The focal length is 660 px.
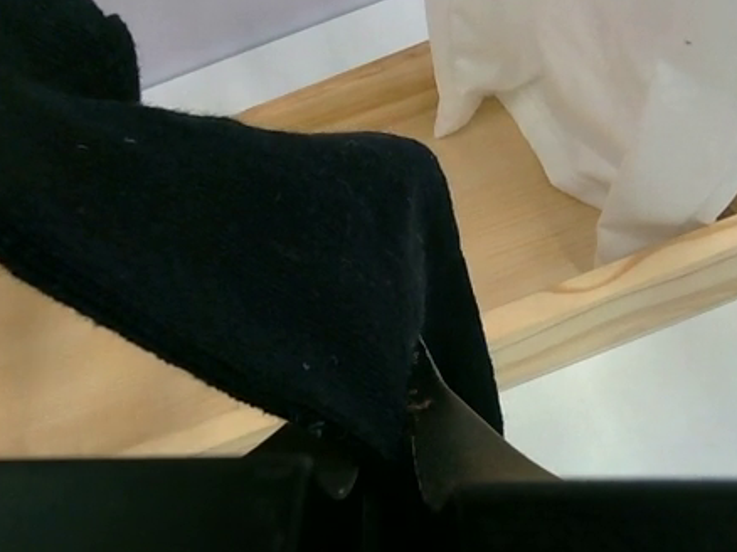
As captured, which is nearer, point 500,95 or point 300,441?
point 300,441

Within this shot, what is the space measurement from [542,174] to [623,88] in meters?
0.105

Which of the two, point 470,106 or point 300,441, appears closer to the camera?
point 300,441

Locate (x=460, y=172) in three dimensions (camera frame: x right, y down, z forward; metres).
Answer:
(0.060, -0.068, 0.431)

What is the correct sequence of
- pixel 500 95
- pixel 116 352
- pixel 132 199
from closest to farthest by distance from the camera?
pixel 132 199 → pixel 116 352 → pixel 500 95

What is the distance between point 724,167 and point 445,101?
204mm

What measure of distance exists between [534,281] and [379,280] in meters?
0.282

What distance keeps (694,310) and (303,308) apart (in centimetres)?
30.0

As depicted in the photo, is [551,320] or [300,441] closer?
[300,441]

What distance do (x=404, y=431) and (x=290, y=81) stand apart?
0.497 metres

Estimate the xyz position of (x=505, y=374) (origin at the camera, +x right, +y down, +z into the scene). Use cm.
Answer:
(6.8, 4.9, 32.6)

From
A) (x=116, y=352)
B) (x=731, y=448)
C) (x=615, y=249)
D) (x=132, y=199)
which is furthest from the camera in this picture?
(x=116, y=352)

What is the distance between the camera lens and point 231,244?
3.30 inches

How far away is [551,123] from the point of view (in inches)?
16.15

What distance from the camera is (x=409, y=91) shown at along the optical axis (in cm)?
45.4

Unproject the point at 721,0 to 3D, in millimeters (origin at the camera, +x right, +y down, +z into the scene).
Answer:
(119, -93, 215)

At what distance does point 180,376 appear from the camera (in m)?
0.391

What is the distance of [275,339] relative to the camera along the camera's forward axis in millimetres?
81

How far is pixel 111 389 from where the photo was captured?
1.305 ft

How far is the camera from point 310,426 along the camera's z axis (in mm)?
85

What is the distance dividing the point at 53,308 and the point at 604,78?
14.79 inches

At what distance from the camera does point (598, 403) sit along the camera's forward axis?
0.323 metres

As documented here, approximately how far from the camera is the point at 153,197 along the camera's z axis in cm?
8.0
